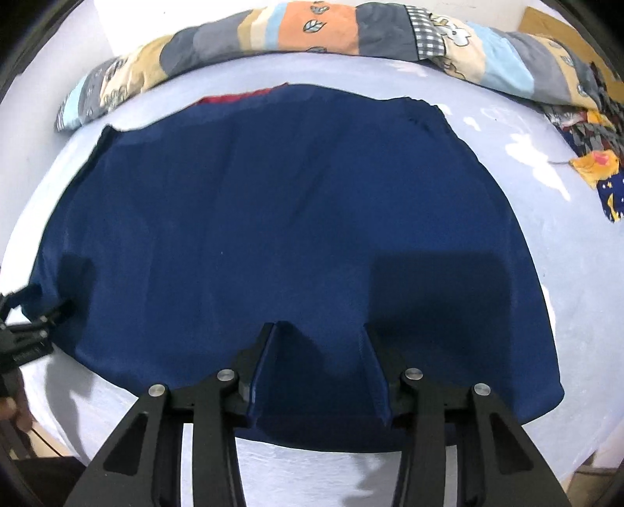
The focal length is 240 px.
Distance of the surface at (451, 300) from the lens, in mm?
Roughly 134 mm.
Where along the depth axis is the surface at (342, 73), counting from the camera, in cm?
Roughly 30.3 cm.
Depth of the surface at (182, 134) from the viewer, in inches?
Roughly 8.1 in.
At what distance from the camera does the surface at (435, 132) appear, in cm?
Roughly 19.4 cm.
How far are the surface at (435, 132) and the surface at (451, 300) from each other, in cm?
Roughly 17.0 cm.
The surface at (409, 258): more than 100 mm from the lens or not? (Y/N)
Y.
